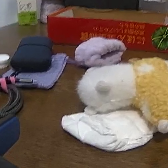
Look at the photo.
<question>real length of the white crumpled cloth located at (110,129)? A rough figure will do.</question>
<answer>4 inches.</answer>
